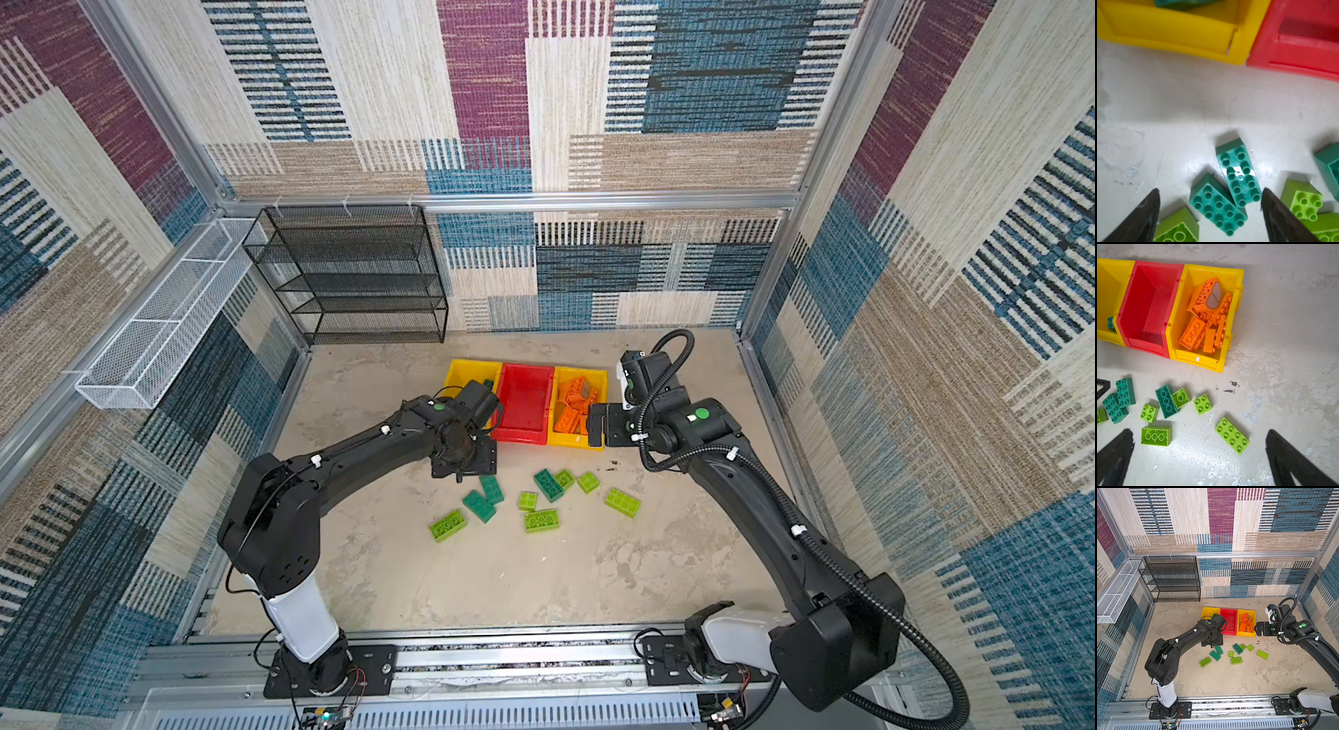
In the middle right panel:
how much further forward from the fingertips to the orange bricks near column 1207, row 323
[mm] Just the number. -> 247
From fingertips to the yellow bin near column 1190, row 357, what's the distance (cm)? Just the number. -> 20.2
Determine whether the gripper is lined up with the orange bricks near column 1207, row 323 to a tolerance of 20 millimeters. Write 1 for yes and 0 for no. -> 0
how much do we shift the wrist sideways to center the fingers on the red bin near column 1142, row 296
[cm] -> left 13.5
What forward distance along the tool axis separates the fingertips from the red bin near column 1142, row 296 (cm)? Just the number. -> 30.7
